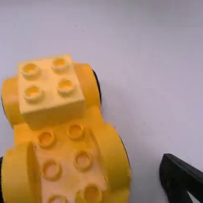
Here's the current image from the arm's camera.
| the yellow taxi at pixel column 68, row 148 from gripper fingertips | 1.9 cm |
